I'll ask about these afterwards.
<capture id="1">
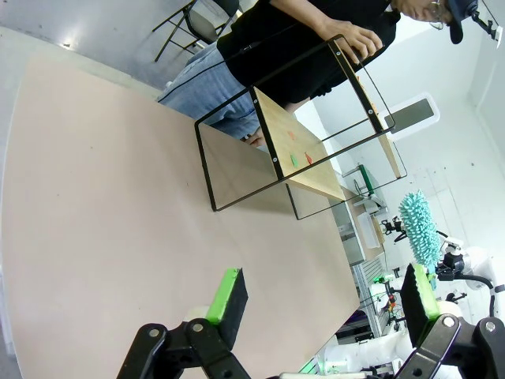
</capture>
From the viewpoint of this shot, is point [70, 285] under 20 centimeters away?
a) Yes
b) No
b
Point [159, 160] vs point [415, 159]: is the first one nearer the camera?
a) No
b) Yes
b
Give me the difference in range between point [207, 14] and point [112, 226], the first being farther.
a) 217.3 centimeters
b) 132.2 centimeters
a
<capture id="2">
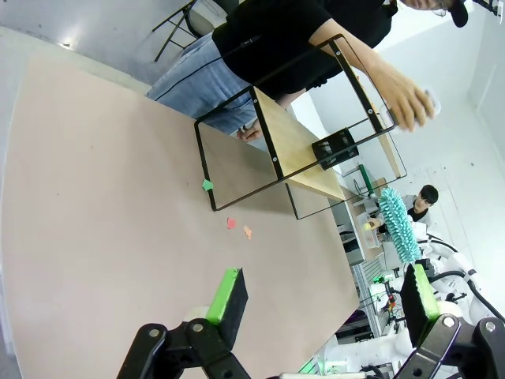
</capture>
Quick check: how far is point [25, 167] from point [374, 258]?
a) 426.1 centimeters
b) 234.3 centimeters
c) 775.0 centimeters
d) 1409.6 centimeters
b
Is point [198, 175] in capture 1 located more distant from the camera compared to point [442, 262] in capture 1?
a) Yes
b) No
b
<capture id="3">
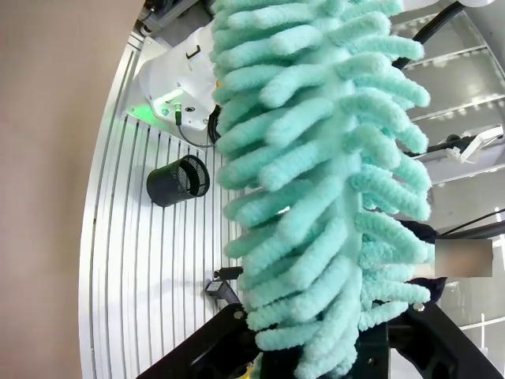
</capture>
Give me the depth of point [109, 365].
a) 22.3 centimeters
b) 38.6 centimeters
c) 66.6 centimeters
b
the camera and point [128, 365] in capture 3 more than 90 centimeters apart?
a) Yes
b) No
b
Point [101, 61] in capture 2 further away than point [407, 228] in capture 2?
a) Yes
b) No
a
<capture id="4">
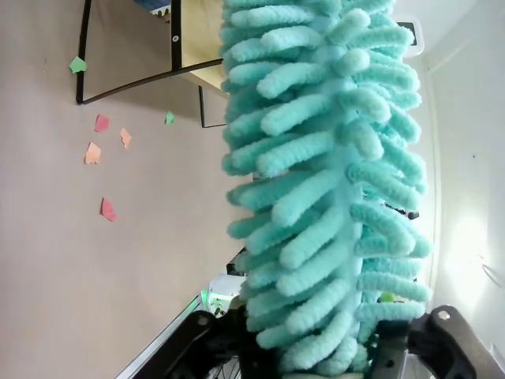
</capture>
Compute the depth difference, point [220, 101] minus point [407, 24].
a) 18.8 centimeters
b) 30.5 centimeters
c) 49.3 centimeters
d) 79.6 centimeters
c
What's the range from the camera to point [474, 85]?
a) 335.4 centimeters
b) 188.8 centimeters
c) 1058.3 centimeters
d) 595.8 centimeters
b
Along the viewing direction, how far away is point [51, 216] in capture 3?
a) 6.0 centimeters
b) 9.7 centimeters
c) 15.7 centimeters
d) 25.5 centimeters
d
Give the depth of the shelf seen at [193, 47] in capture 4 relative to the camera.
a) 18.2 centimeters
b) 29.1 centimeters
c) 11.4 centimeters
b
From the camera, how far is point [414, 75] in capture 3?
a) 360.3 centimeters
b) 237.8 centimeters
b
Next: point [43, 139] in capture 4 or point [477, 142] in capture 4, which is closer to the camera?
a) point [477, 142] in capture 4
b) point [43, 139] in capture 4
b
